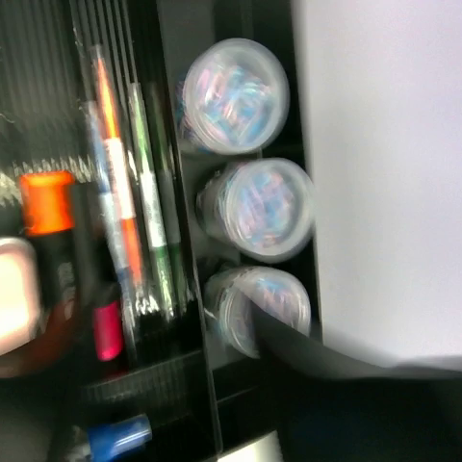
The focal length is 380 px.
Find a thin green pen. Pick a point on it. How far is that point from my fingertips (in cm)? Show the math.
Where the fingertips would meet: pixel (171, 282), depth ≈ 14.9 cm
Thin green pen: pixel (160, 255), depth ≈ 24.7 cm
Forward = object depth - fingertip depth = 24.7 - 14.9 = 9.8 cm
Right of the fingertips ≈ -0.8 cm
Down from the fingertips ≈ -0.6 cm
Straight-line distance = √(forward² + right² + down²) = √(9.8² + (-0.8)² + (-0.6)²) = 9.9 cm
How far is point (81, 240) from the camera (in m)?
0.22
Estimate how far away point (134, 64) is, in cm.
22.6
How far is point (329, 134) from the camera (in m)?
0.29
